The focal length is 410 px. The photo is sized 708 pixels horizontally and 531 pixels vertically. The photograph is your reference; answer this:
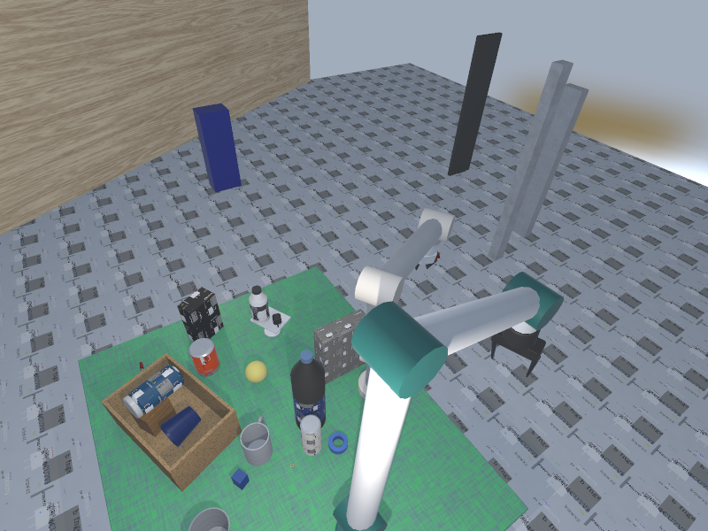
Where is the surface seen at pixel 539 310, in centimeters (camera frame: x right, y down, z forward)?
(35.3, 8.5, 77.4)

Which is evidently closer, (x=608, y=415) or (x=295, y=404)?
(x=295, y=404)

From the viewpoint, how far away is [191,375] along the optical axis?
115.5cm

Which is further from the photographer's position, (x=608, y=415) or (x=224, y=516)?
(x=608, y=415)

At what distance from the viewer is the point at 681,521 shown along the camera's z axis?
1645 millimetres

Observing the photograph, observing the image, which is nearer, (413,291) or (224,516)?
(224,516)

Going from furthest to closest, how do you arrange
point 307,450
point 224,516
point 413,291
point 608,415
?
point 413,291
point 608,415
point 307,450
point 224,516

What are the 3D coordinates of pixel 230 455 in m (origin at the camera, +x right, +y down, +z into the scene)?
(-0.337, 0.518, 1.111)

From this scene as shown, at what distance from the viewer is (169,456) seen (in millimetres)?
1100

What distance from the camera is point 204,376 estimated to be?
50.53 inches

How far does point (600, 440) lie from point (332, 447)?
57.56 inches

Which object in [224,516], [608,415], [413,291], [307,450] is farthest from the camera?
[413,291]

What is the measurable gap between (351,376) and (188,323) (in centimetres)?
55.9

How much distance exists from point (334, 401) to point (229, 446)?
1.052ft

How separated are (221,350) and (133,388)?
11.35 inches

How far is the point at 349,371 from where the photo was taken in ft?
4.33

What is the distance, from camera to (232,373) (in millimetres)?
1301

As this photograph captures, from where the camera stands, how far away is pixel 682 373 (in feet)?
7.17

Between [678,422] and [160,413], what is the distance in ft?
7.53

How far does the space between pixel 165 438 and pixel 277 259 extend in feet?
5.58

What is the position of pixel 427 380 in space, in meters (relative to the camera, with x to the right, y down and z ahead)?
(0.092, 0.145, 0.512)

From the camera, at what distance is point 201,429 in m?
1.16

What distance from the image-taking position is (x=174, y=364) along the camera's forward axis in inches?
46.64
